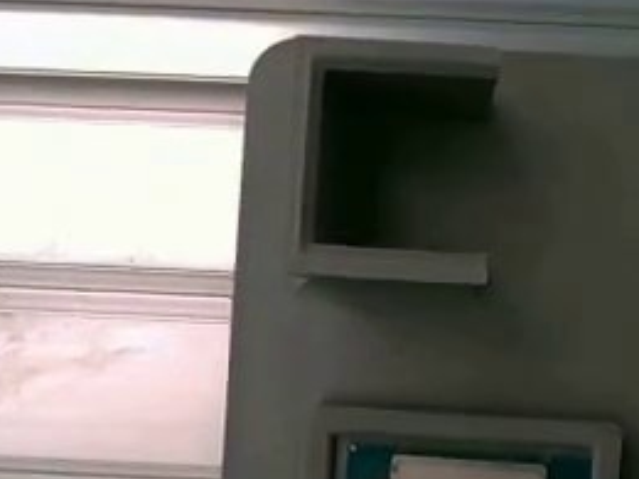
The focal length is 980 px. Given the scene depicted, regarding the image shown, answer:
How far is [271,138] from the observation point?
19.7 cm

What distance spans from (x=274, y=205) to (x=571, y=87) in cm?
6.4

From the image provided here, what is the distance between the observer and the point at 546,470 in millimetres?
176

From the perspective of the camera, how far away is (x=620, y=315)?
187mm

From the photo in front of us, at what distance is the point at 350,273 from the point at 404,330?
0.135 ft

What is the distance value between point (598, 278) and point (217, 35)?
0.092 metres

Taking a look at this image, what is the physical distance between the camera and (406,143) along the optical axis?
0.193 m

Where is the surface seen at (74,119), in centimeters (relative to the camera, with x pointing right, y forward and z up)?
(-5.0, 20.8, 2.5)

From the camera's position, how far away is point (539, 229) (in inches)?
7.46

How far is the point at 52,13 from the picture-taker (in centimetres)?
21.0

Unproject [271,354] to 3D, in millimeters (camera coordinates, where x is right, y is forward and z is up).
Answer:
(-9, 193, -23)

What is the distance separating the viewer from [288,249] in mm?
154

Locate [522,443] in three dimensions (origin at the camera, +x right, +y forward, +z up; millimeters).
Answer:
(37, 176, -38)

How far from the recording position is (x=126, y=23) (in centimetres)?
20.8

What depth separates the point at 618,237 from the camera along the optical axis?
18.8 cm

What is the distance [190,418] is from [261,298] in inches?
1.18

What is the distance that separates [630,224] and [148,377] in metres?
0.102
